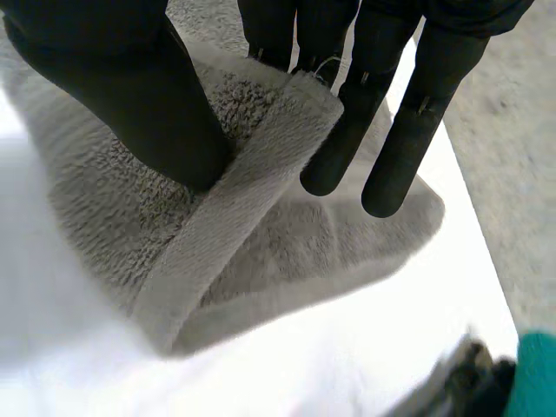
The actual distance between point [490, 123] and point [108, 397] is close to 54 centimeters.
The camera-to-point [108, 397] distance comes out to 15 centimeters.
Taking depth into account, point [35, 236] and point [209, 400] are 12 centimeters apart.
